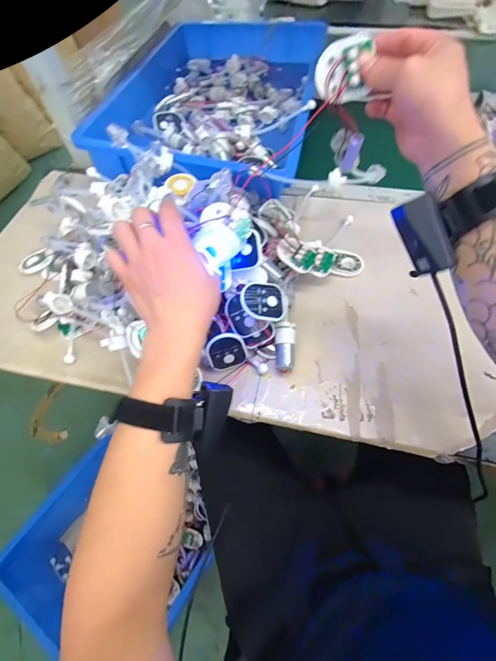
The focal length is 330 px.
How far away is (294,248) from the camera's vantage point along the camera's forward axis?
47.0 centimetres

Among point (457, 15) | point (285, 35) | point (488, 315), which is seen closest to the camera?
point (488, 315)

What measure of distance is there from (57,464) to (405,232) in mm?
1317

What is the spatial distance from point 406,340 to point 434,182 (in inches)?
8.22

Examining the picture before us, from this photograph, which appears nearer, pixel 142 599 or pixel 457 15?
pixel 142 599

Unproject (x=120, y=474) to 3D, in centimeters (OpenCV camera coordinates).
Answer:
(-9.9, 11.2, 25.7)

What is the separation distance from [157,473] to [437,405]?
0.340m

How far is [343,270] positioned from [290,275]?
0.092 m

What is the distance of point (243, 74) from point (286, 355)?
2.497 ft

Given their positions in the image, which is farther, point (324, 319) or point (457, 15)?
point (457, 15)

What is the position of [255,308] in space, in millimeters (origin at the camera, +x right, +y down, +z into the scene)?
(9, -26, 403)

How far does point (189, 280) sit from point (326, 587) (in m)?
0.384

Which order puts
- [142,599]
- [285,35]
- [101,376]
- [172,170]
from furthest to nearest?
[285,35], [172,170], [101,376], [142,599]

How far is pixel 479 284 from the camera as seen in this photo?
293 mm

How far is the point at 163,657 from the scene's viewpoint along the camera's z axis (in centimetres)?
22.6

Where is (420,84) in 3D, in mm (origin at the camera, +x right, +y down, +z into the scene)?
(149, -212, 284)

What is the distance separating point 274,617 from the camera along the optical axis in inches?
15.28

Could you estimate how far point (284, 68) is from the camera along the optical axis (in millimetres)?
868

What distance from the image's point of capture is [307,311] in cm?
48.3

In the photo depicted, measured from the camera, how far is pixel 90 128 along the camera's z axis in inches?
22.45

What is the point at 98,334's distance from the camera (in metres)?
0.477

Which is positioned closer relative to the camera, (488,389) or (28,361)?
(488,389)

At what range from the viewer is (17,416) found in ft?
4.483
